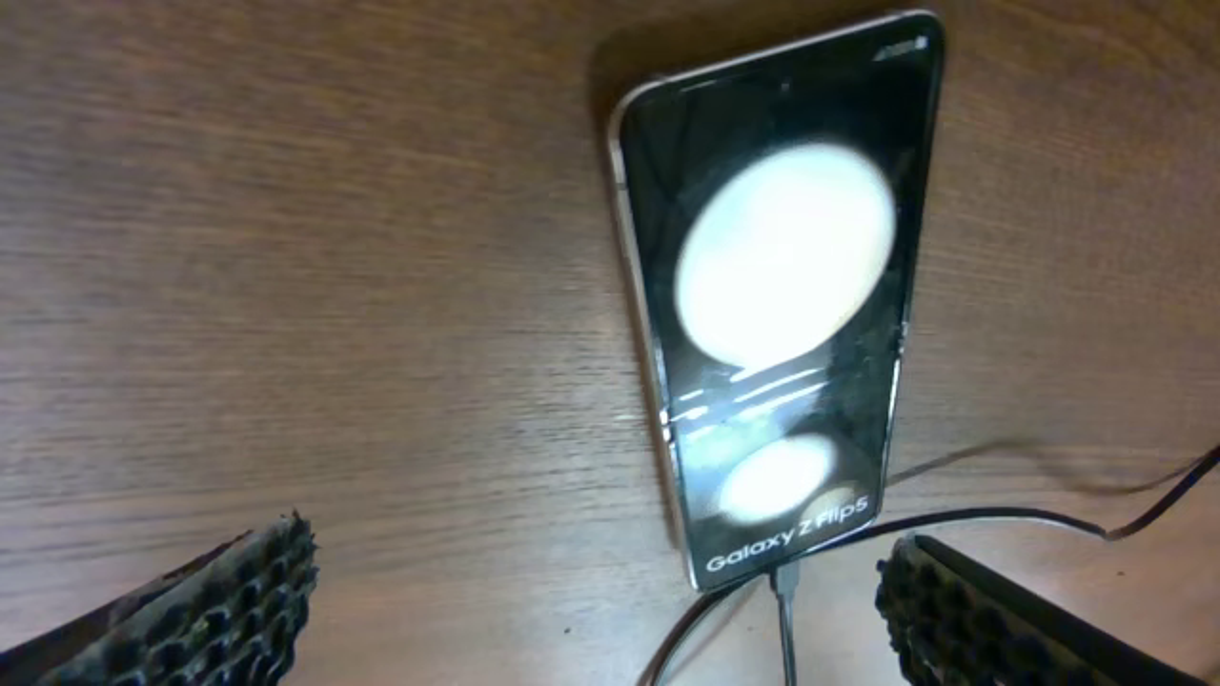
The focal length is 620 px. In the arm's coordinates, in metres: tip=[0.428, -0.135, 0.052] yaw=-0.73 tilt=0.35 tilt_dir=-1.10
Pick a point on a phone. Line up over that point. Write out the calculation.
Phone: pixel (772, 141)
Spot straight below the gripper: (521, 351)
Error right in the picture ≈ 0.051 m
Error up in the picture ≈ 0.047 m
Picture right, in the arm's axes = (cos(yaw), sin(yaw)) = (cos(-0.73), sin(-0.73)) = (0.745, -0.667)
Picture up, in the arm's axes = (-sin(yaw), cos(yaw)) = (0.667, 0.745)
Move = error right × picture right + error up × picture up = 0.051 × (0.745, -0.667) + 0.047 × (0.667, 0.745) = (0.069, 0.001) m
New position = tip + move = (0.428, -0.135) + (0.069, 0.001) = (0.497, -0.134) m
Distance to move = √(0.069² + 0.001²) = 0.069 m
Lined up already (within 0.02 m)? 0.069 ≥ 0.02, so no
